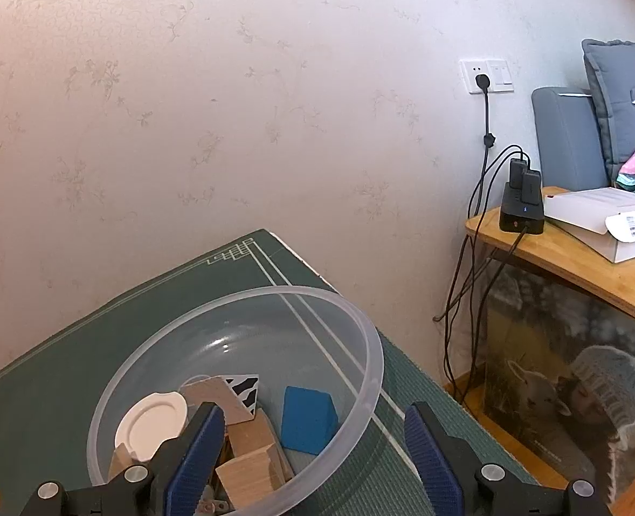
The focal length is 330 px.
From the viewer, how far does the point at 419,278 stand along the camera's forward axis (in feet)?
2.366

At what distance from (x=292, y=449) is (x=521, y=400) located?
739mm

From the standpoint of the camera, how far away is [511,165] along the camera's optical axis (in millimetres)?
624

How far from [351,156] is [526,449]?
84.3 centimetres

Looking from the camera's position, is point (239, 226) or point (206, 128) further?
point (239, 226)

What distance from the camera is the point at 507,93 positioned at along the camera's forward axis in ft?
2.185

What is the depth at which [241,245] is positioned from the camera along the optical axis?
537 mm

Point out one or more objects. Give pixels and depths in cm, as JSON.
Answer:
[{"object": "bowl", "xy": [364, 398], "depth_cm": 15.4}]

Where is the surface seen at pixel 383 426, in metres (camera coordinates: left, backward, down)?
(-0.039, -0.172, 0.096)

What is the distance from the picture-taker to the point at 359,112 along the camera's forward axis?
0.587 m

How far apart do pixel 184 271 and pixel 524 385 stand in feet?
2.494

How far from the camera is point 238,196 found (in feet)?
1.852

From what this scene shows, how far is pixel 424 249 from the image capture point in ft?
2.318

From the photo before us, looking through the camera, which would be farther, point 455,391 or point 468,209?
point 455,391

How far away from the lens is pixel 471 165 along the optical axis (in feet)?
2.253

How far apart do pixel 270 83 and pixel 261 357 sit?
1.567 ft

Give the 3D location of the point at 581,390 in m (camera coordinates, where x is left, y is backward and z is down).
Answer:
(-0.528, -0.465, 0.231)
